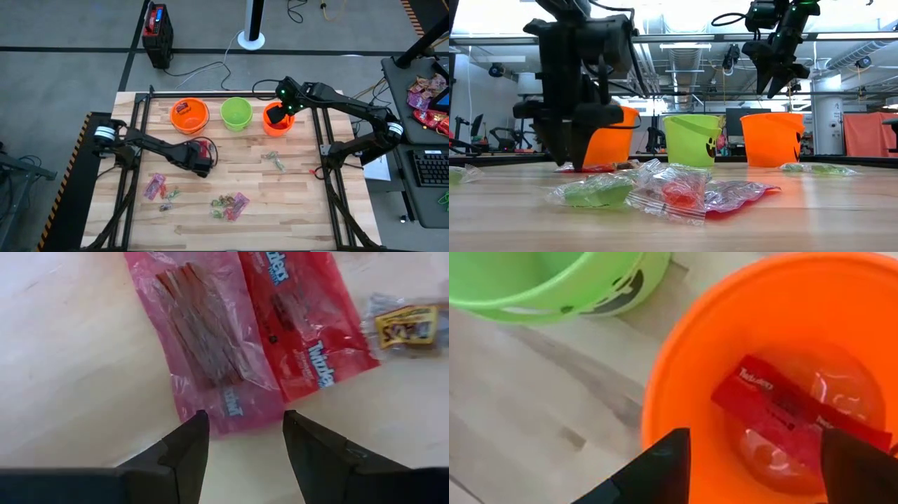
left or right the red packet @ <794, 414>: right
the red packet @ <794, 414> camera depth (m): 0.250
